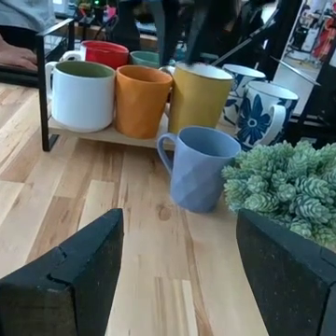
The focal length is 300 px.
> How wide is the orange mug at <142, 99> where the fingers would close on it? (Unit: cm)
Around 7.9 cm, I'd say.
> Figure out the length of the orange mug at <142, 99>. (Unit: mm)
124 mm end to end.
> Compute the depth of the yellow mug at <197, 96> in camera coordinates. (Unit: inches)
Estimated at 18.0 in.
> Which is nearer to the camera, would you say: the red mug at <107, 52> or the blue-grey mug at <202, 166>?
The blue-grey mug is closest.
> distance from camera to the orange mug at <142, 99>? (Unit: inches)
The depth is 18.0 in.
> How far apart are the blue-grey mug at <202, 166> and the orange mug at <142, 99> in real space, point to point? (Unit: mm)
Somewhere around 146 mm.
